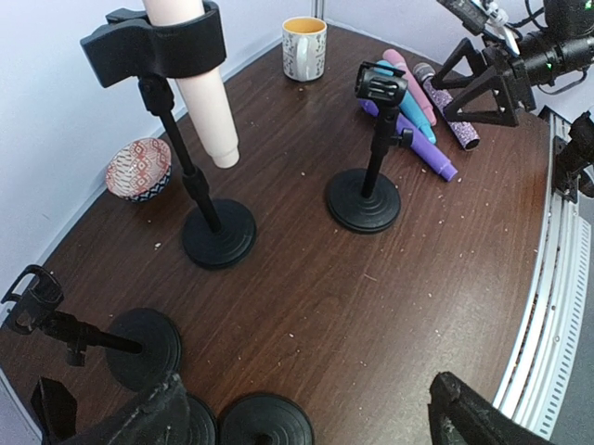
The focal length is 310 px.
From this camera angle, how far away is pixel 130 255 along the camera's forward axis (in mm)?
424

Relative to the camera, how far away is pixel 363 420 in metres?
0.33

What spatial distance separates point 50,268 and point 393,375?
559 millimetres

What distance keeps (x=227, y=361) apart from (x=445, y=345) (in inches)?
11.12

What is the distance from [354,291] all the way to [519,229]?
1.042ft

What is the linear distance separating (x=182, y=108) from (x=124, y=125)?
0.455 feet

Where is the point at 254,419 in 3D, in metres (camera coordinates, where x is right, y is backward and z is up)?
(-0.058, -0.312, -0.214)

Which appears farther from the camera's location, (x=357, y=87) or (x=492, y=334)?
(x=492, y=334)

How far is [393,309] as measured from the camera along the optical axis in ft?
1.29

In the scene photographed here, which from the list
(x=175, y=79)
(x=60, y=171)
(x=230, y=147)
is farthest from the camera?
(x=60, y=171)

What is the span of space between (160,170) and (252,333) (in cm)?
30.9

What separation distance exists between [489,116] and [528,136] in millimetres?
447

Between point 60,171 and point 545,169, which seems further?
point 545,169

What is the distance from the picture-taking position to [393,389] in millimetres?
344

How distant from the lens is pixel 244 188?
48.0cm

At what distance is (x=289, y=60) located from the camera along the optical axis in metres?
0.57

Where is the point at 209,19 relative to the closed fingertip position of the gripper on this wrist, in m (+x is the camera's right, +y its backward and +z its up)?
(-0.058, -0.056, 0.179)

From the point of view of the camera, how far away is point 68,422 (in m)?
0.14

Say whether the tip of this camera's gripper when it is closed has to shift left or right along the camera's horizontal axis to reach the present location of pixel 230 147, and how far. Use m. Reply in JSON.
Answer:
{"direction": "left", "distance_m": 0.066}

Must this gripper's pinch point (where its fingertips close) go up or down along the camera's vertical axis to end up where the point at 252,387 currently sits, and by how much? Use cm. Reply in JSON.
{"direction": "down", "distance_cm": 13.6}

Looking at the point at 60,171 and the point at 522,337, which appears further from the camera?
the point at 60,171

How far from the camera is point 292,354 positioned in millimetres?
367

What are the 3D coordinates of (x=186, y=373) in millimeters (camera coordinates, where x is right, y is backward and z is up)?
(-151, -351, -179)

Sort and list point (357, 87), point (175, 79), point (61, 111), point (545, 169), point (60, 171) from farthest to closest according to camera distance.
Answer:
1. point (545, 169)
2. point (60, 171)
3. point (61, 111)
4. point (357, 87)
5. point (175, 79)

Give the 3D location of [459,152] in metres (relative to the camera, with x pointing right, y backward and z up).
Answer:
(0.291, -0.528, 0.151)

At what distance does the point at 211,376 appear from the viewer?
350 mm

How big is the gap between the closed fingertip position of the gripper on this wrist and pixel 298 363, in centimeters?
29.0
